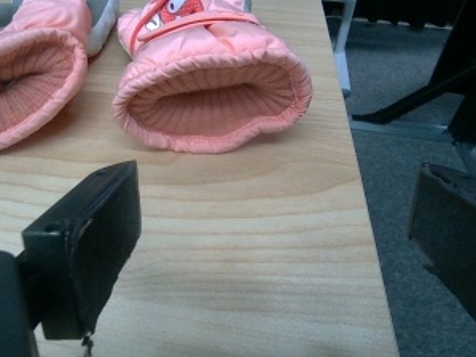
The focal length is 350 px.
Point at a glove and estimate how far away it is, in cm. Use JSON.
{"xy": [187, 35], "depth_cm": 16.7}
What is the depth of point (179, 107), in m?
0.182
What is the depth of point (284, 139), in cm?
20.1
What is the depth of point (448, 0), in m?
1.875
